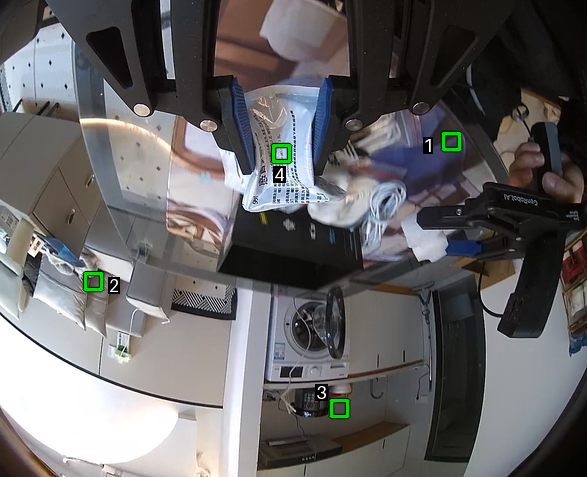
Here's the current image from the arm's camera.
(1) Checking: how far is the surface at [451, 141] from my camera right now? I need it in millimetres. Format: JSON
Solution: {"value_mm": 176}
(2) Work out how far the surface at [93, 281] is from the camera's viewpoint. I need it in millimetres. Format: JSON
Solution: {"value_mm": 1074}
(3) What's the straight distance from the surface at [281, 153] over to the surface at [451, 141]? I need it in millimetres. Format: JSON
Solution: {"value_mm": 194}
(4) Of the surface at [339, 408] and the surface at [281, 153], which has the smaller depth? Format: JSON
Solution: {"value": "surface at [281, 153]"}
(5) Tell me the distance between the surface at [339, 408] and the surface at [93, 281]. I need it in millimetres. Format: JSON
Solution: {"value_mm": 2450}
